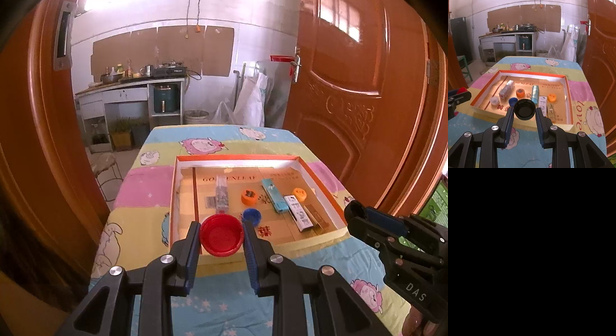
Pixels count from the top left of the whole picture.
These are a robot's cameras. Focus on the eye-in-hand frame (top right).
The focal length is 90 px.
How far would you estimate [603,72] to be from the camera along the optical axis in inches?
21.85

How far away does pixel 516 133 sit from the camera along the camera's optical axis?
20.8cm

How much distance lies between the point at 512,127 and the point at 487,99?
14.5 cm

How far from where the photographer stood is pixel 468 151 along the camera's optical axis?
3.9cm

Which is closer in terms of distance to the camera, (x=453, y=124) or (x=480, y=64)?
(x=453, y=124)

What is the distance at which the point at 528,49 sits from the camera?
173.9cm

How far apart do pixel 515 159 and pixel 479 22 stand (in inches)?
113.63

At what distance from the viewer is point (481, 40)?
165.9 cm

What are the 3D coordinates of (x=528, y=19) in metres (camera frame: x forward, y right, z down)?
(1.710, -0.045, -1.442)

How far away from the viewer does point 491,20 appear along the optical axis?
70.88 inches

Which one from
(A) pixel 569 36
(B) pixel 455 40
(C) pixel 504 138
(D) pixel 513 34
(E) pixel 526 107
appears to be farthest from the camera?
(B) pixel 455 40

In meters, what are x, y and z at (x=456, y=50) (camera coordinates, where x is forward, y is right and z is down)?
(1.784, -2.016, -0.945)

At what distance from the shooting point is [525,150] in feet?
0.56

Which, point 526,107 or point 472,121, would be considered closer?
point 526,107

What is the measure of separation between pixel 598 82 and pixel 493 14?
254.2 cm

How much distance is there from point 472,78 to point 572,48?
193.5cm

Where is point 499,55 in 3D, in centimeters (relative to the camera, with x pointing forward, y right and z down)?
(195.0, -73.4, -64.2)

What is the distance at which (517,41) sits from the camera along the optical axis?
164.8cm

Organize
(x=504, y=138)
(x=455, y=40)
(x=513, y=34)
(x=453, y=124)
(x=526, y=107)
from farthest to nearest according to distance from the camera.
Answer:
(x=455, y=40) → (x=513, y=34) → (x=453, y=124) → (x=526, y=107) → (x=504, y=138)

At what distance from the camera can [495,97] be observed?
290 mm

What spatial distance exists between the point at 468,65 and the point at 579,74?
9.110ft

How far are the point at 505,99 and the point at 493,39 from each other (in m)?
1.76

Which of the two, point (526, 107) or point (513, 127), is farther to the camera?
point (513, 127)
